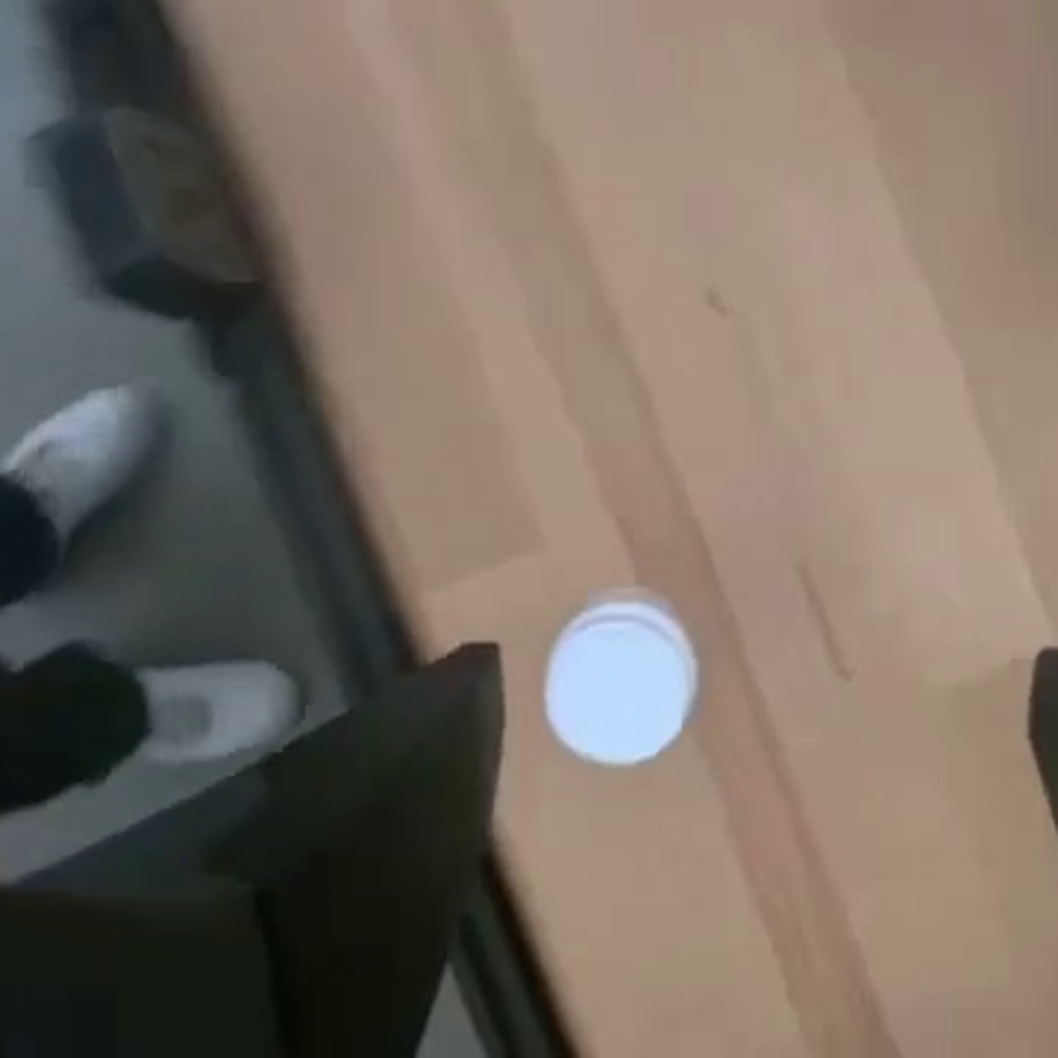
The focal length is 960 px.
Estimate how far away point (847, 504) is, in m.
0.30
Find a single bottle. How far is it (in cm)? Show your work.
Position in the image: (618, 683)
Edges: (545, 677), (697, 677)
Size in pixels = 697 - 545 = 152 px
Real size ≈ 3.8 cm
Depth = focal length · real size / size in pixels = 960 · 3.8 / 152 = 24.0 cm
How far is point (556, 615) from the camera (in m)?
0.31
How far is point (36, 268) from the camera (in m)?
1.00
